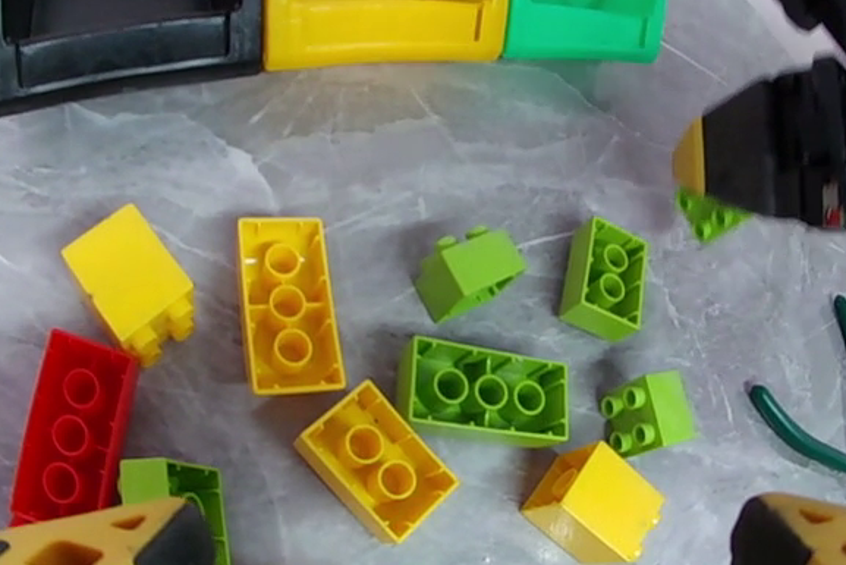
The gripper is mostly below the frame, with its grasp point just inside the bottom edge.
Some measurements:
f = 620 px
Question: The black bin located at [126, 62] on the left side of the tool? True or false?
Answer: true

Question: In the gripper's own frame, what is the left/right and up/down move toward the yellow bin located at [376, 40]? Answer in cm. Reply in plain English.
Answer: Move the gripper 4.6 cm to the left and 4.1 cm up.

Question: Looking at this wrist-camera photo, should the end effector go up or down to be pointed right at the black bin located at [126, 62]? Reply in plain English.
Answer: Up.

